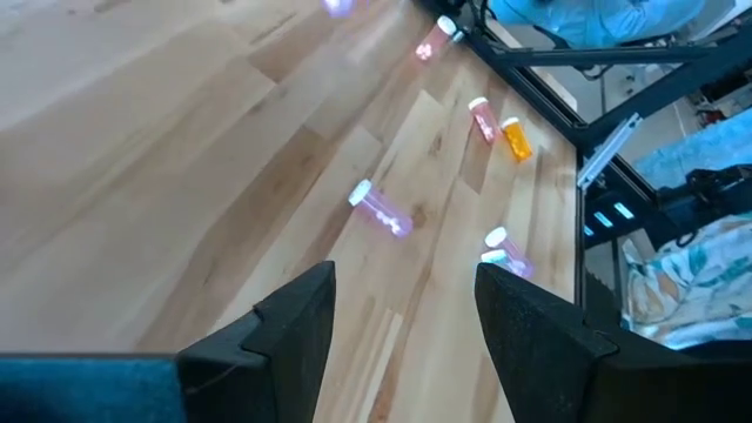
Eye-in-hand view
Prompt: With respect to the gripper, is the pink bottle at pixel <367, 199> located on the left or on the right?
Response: left

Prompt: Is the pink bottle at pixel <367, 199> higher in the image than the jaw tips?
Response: yes

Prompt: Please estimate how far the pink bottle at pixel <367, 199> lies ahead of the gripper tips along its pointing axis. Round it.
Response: roughly 25 cm

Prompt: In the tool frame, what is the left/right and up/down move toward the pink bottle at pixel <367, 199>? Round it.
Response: 2 cm left, 5 cm down

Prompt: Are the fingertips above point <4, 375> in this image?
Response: yes

